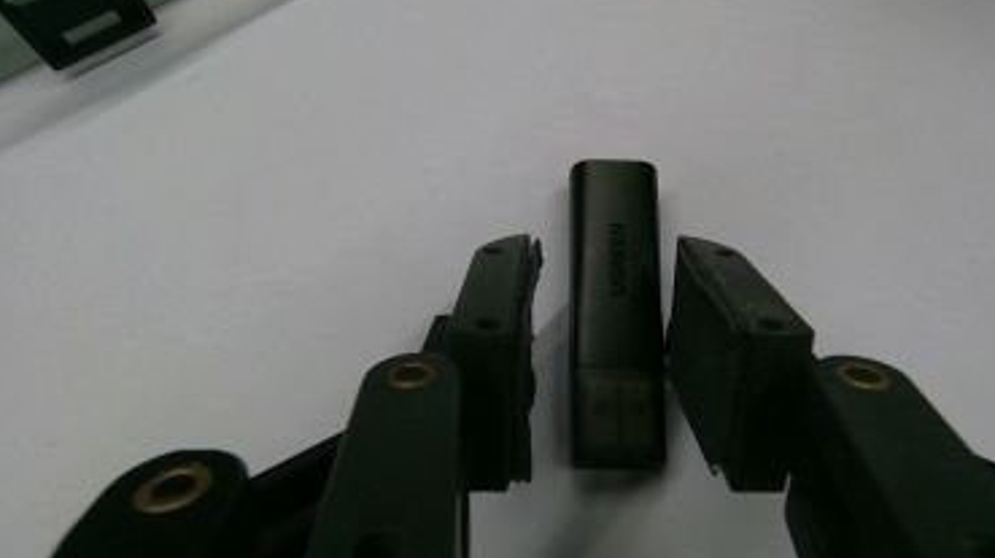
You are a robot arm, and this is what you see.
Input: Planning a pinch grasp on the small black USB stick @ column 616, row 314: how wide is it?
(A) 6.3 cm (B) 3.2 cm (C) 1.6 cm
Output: C
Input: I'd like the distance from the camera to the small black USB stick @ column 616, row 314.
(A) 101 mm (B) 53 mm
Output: A
